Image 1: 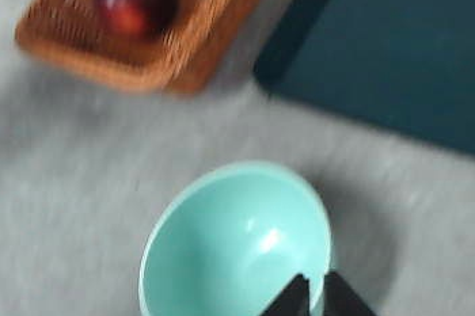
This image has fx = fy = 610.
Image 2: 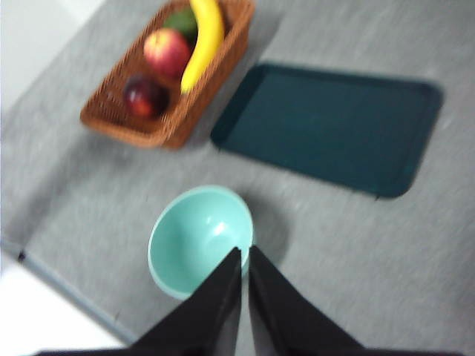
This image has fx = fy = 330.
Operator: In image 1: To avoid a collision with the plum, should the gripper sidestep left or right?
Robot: right
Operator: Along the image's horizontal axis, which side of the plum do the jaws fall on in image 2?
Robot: right
